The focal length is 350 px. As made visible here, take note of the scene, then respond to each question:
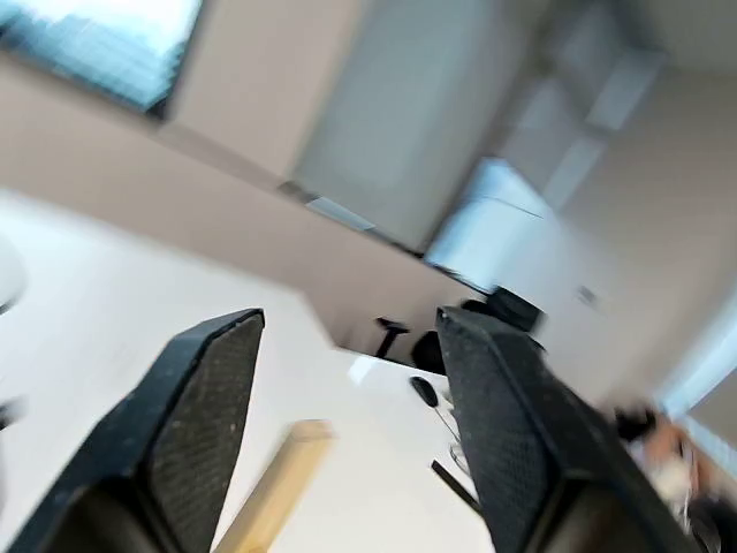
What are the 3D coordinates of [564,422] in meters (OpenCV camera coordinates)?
(0.033, 0.021, 0.057)

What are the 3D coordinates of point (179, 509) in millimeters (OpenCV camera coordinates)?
(-32, 37, 61)

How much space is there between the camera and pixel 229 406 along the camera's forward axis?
0.263ft

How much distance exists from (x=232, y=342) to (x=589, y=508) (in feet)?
0.238

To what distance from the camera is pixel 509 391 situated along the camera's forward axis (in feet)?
0.207

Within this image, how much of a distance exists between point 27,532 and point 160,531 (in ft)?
0.062

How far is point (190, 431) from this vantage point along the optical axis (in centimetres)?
6.4

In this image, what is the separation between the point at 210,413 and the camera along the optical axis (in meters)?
0.070

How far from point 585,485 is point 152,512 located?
0.066 m

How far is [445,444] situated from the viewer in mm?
768

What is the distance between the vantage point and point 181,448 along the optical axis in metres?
0.061

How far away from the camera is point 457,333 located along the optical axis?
0.087 meters

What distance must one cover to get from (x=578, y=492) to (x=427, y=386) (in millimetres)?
893

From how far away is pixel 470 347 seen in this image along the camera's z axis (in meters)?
0.080

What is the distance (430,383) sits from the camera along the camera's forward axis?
929mm

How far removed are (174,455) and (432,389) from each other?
904 mm

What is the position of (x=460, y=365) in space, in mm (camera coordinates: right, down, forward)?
(24, 17, 86)
